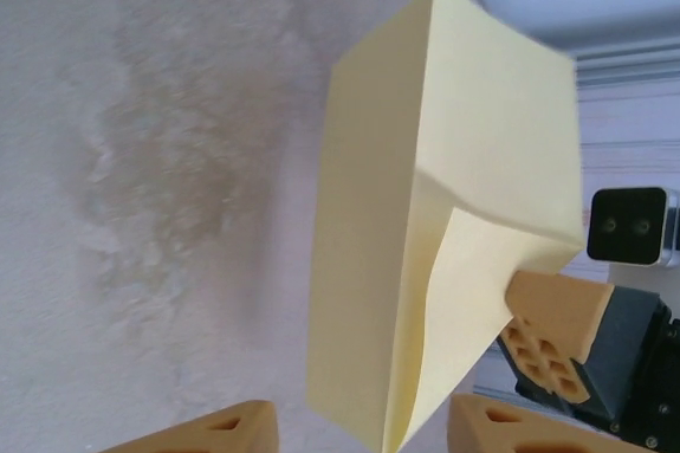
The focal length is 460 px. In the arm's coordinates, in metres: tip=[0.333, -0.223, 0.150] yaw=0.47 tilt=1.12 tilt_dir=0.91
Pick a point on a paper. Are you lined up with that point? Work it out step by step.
Paper: at (449, 185)
Going straight down, the gripper lands at: (16, 332)
Gap right in the picture ≈ 0.093 m
Gap up in the picture ≈ 0.053 m
Picture right, in the arm's axes = (cos(yaw), sin(yaw)) = (cos(0.47), sin(0.47)) = (0.892, 0.453)
Picture up, in the arm's axes = (-sin(yaw), cos(yaw)) = (-0.453, 0.892)
Move = gap right × picture right + gap up × picture up = 0.093 × (0.892, 0.453) + 0.053 × (-0.453, 0.892) = (0.059, 0.089) m
Goal = tip + move = (0.333, -0.223) + (0.059, 0.089) = (0.392, -0.134) m
Distance to move = √(0.059² + 0.089²) = 0.107 m
Lined up (within 0.02 m)? 0.107 ≥ 0.02, so no
